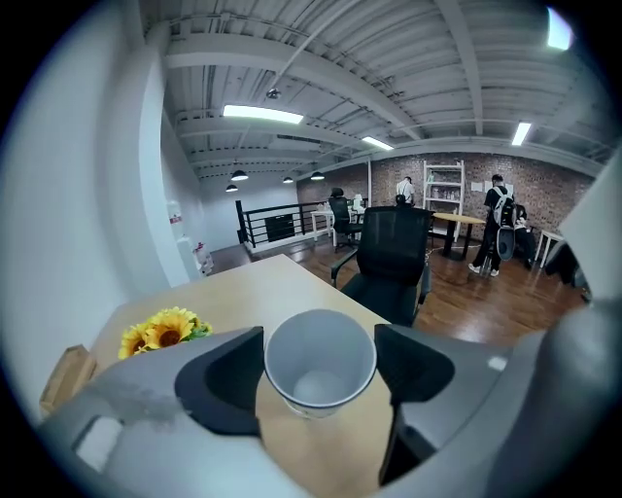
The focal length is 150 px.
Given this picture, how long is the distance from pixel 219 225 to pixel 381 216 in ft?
17.86

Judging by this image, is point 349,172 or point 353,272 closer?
point 353,272

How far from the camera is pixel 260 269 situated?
2.211 feet

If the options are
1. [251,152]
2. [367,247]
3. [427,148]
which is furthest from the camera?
[251,152]

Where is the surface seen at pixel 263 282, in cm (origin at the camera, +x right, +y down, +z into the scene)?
(-20.2, 12.3, 56.4)

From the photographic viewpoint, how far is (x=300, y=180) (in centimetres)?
636.8

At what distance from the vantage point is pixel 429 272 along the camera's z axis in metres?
0.70

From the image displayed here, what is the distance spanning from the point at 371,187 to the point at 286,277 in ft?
15.78

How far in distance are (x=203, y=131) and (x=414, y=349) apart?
11.946 feet

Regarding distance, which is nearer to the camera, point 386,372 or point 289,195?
point 386,372

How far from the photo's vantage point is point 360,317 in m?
0.36

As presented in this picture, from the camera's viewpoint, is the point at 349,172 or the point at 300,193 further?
the point at 300,193

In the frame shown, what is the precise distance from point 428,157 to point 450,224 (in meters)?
2.29

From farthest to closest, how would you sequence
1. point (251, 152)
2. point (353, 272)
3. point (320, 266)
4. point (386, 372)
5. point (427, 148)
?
1. point (251, 152)
2. point (427, 148)
3. point (320, 266)
4. point (353, 272)
5. point (386, 372)

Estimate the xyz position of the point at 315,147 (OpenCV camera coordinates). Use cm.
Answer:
(3.2, -302.2, 371.6)

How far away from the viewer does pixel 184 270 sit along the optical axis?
1093mm

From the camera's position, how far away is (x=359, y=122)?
9.049ft

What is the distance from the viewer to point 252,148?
3793mm

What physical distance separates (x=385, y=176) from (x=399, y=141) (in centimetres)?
110.8

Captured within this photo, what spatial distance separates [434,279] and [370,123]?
366.7cm

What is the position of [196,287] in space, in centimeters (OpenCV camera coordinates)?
(-51.7, 15.7, 53.8)

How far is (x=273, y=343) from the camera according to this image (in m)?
0.08

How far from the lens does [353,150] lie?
4.26 meters
